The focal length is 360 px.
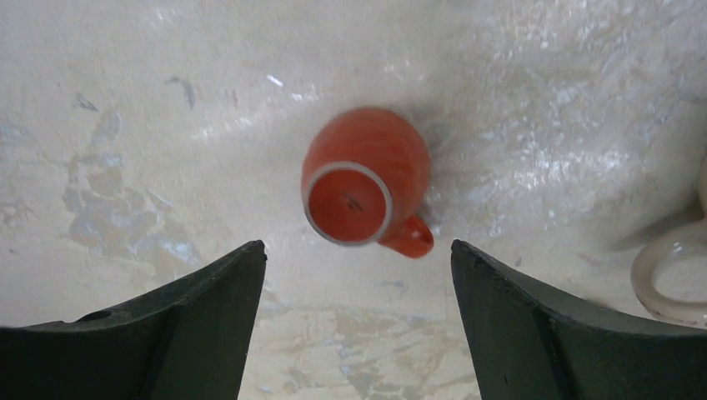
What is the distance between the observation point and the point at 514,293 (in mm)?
93

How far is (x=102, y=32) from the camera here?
198 millimetres

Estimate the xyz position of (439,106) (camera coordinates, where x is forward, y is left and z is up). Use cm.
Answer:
(17.9, -3.9, 4.9)

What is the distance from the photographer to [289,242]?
22.8 centimetres

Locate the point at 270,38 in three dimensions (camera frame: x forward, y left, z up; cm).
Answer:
(18.2, 4.5, 8.4)

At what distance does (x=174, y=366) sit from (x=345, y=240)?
0.090 m

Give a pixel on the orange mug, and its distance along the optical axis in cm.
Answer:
[360,196], 14.8 cm

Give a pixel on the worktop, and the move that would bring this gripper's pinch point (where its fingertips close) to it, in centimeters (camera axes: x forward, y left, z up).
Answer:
(167,100), offset (5.8, 10.9, 8.6)

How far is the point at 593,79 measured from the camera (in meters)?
0.162

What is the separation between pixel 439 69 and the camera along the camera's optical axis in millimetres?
173

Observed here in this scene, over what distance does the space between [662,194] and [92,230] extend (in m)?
0.350

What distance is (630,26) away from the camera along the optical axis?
15.2 centimetres

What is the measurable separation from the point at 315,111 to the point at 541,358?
15.4 centimetres

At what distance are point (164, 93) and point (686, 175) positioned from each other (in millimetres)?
273

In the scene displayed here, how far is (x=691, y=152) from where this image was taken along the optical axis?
0.165m

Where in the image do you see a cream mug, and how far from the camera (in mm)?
(665, 263), 176 mm

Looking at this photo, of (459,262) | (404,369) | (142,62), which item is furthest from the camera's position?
(404,369)

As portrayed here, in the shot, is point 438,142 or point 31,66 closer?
point 438,142

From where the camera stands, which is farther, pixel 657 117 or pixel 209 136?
pixel 209 136

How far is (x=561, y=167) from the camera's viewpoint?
7.06 inches
